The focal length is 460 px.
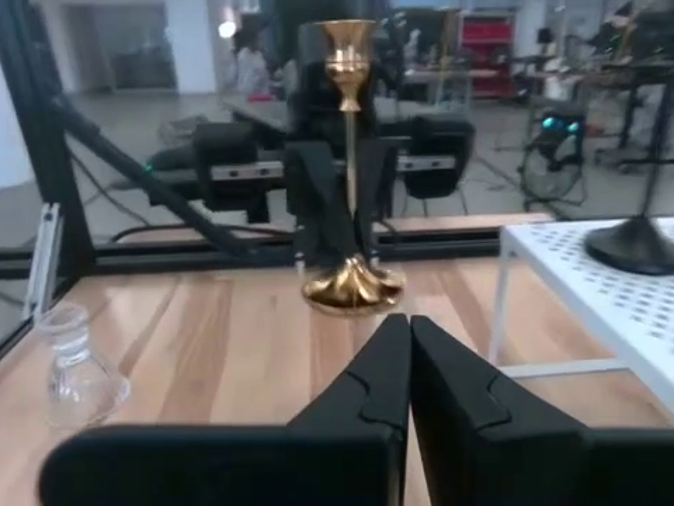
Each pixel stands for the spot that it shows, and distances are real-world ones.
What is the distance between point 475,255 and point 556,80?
4518mm

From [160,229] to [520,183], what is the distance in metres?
3.309

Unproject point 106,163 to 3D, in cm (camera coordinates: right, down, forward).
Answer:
(-29.5, -11.4, 60.8)

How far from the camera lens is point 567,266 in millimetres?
307

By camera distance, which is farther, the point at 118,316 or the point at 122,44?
the point at 122,44

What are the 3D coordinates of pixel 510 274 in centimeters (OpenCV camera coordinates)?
(24.3, 3.0, 62.6)

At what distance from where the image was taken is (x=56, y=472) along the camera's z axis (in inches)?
1.46

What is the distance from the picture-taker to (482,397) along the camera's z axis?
64mm

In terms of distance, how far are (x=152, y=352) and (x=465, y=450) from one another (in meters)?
0.491

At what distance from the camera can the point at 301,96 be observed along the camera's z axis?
0.307 metres

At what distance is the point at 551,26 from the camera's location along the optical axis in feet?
14.465

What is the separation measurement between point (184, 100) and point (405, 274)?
14.233 feet

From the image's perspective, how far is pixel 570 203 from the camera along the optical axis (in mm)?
3283

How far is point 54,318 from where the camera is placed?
0.396 metres

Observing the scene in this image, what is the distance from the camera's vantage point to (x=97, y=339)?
0.523 m

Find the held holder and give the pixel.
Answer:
(353,183)

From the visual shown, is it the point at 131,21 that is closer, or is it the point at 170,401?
the point at 170,401

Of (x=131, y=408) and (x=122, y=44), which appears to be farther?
(x=122, y=44)
